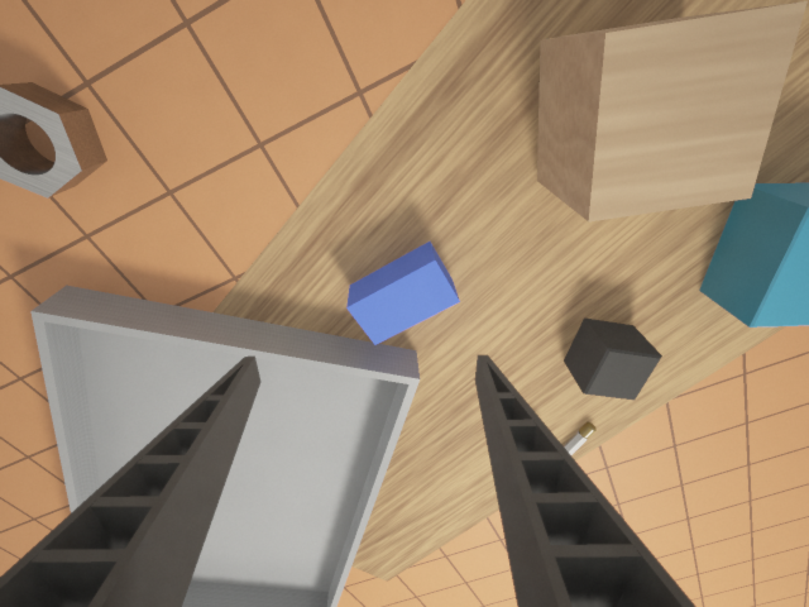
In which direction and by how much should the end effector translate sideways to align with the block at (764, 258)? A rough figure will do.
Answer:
Right by 19 centimetres.
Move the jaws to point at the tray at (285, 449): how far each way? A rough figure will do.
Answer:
Left by 7 centimetres, down by 16 centimetres.
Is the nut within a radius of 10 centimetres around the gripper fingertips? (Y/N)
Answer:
N.
